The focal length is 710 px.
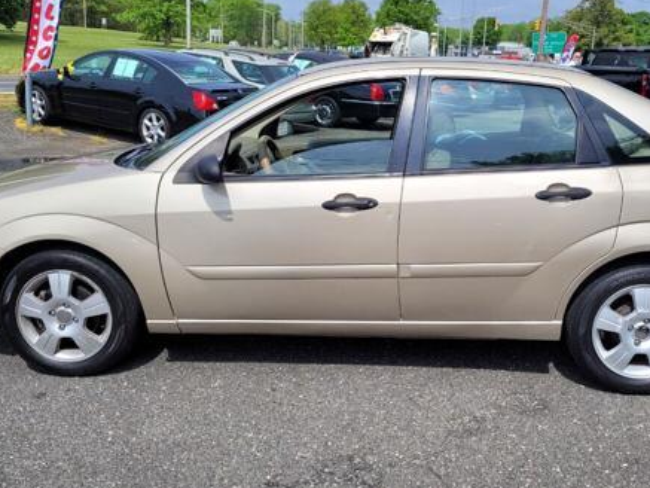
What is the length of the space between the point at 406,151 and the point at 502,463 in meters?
1.54

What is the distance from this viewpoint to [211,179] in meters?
3.50

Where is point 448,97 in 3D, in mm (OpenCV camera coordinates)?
(625, -741, 3552)

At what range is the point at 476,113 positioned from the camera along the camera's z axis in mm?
3564

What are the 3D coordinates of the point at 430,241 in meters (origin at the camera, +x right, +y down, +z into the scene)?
(0.52, -0.01, 3.44)

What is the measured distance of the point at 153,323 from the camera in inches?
148

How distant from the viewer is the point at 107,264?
147 inches

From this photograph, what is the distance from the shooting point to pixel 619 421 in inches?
130

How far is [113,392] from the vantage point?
145 inches

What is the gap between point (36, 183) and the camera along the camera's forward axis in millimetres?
3858

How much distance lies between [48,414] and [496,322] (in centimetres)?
223

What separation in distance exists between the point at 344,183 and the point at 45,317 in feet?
5.61

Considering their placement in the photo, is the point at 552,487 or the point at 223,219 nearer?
the point at 552,487

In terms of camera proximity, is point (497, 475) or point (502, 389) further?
point (502, 389)

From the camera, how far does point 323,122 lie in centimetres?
383

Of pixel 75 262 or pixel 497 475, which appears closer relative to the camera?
pixel 497 475

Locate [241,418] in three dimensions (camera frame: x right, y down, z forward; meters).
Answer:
(-0.39, 0.83, 3.39)

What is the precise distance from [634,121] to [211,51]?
1145cm

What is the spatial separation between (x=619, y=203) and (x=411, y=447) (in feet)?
5.04

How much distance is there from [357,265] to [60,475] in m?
1.59

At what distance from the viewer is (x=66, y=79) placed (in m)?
12.7
